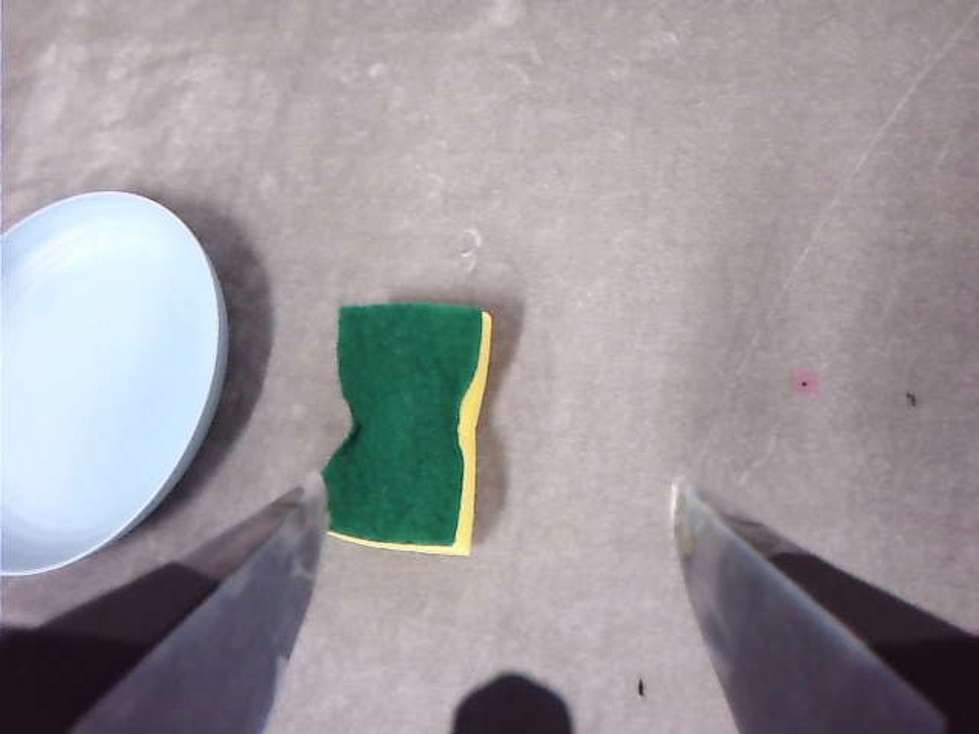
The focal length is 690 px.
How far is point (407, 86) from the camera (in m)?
0.370
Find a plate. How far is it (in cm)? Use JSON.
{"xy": [113, 305], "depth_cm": 37.7}
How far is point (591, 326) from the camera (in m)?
0.305
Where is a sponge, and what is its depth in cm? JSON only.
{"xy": [400, 477], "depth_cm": 27.3}
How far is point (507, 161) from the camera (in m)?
0.340
